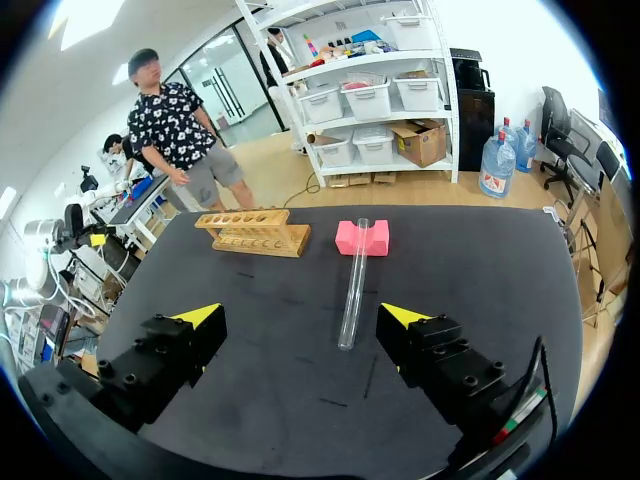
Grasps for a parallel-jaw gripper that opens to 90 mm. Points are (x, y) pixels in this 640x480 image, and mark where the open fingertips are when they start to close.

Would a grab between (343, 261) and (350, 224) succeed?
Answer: Yes

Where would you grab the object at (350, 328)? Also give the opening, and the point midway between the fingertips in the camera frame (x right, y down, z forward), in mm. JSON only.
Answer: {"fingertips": [[336, 250], [390, 256]], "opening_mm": 90, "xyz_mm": [86, 33, 324]}

